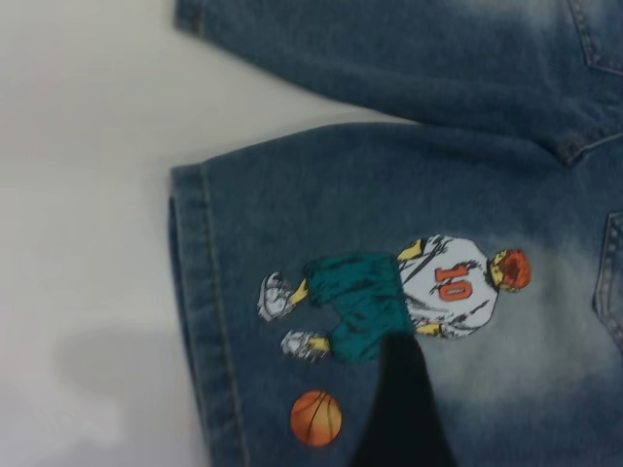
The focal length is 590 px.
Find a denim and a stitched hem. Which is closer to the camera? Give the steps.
Denim: at (513, 169), depth ≈ 34.6 cm
Stitched hem: at (201, 313), depth ≈ 29.6 cm
Depths: 29.6 < 34.6
Closer to the camera: stitched hem
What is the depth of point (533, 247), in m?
0.342
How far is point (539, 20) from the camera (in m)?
0.372
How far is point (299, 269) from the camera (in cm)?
31.2
